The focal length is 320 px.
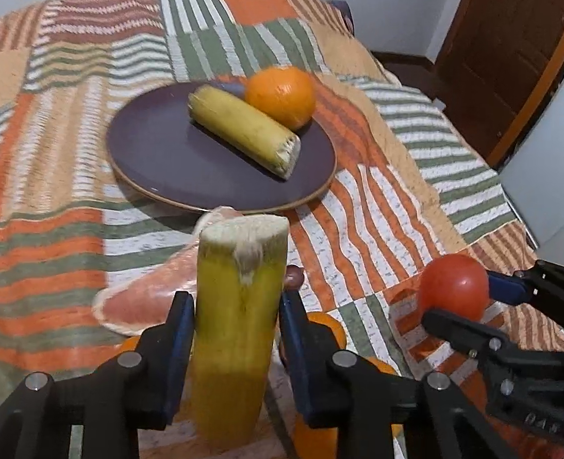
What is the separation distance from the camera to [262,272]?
10.7cm

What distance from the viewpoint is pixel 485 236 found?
0.922 ft

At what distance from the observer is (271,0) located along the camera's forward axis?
440 mm

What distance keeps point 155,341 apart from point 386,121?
1.119ft

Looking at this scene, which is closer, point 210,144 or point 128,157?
point 128,157

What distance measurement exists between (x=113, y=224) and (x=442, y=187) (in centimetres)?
30.8

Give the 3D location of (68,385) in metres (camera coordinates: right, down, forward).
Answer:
(-0.053, 0.041, 0.060)

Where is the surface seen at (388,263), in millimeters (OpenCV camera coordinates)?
(83, 26, 237)

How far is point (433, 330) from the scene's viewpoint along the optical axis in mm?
160

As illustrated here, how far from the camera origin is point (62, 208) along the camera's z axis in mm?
187

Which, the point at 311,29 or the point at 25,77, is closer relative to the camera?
the point at 25,77

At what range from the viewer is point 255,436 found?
14.4cm

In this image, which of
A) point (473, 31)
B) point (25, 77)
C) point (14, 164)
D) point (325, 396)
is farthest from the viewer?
point (473, 31)

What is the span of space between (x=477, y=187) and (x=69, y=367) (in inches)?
16.21

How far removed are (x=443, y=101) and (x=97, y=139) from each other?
78.48 inches

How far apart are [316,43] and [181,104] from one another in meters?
0.26

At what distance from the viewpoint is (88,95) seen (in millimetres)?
262

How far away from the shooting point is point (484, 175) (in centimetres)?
33.0

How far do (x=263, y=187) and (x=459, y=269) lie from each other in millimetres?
150

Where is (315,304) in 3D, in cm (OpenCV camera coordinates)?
(2.2, 4.8, 20.1)

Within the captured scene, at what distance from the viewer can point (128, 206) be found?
210mm

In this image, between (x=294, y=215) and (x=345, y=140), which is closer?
(x=294, y=215)

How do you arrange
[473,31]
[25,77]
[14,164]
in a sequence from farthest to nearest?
[473,31] → [25,77] → [14,164]
